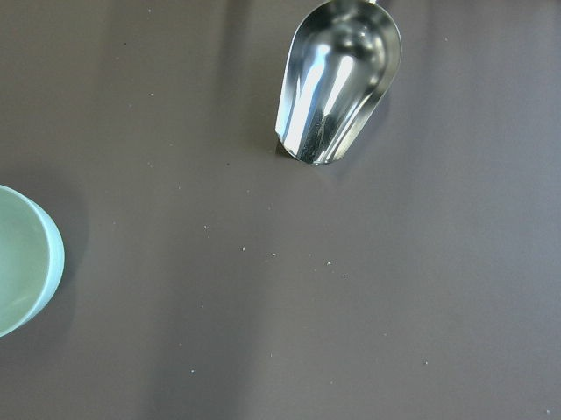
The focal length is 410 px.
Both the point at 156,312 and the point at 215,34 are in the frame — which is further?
the point at 215,34

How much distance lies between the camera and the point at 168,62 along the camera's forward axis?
1.344ft

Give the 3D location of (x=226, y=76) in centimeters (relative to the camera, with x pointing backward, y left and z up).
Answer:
(-40.4, 5.5, 13.2)

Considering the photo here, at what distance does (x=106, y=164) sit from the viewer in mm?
402

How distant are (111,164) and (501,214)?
14.72 inches

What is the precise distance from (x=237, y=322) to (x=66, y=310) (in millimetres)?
167

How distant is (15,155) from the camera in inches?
16.17

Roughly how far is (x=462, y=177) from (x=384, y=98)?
0.104m

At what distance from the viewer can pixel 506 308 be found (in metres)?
0.359

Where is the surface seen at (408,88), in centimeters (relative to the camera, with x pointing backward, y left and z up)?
(-38.8, -12.2, 11.5)

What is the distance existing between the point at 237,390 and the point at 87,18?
402mm

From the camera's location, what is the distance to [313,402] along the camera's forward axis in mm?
363

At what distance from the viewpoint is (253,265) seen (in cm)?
38.0

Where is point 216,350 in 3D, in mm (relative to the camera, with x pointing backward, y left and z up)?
(-374, 60, -131)

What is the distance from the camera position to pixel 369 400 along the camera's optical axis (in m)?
0.359

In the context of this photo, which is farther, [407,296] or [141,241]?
[141,241]

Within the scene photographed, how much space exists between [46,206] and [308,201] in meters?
0.259

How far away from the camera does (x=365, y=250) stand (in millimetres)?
374

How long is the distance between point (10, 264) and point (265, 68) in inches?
12.40

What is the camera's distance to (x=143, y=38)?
1.360 ft
